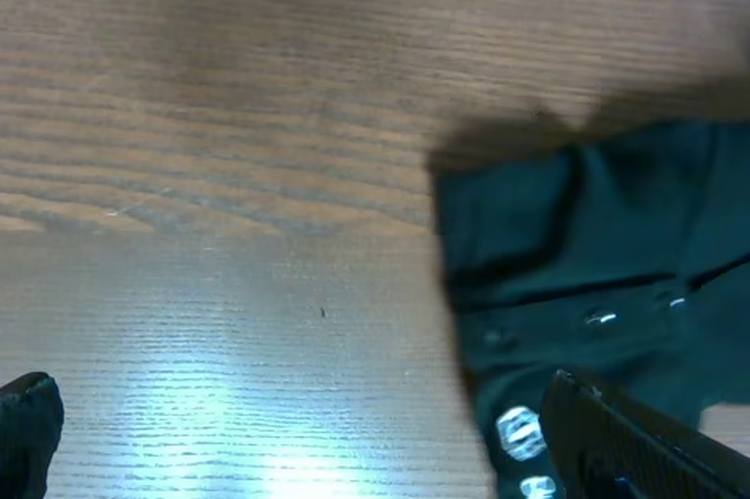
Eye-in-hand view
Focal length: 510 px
Q: Quick check: fingertips to the dark cloth at (622,240), along the approach axis, how far? Answer in cm. Digits only.
A: 18.1
Q: gripper to the dark cloth at (622,240): go left or go right?
A: right
